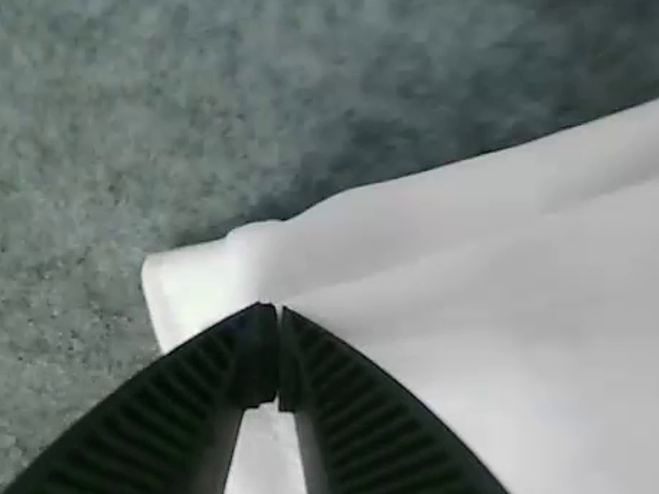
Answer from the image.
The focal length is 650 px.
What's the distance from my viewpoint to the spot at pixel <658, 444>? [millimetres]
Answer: approximately 147 mm
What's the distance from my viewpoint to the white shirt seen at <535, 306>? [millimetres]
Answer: approximately 141 mm
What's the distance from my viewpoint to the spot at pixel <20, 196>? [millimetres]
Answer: approximately 141 mm
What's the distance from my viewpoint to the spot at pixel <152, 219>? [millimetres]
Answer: approximately 141 mm
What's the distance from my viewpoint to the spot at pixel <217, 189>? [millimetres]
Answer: approximately 138 mm
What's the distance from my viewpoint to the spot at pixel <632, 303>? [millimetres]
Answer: approximately 140 mm
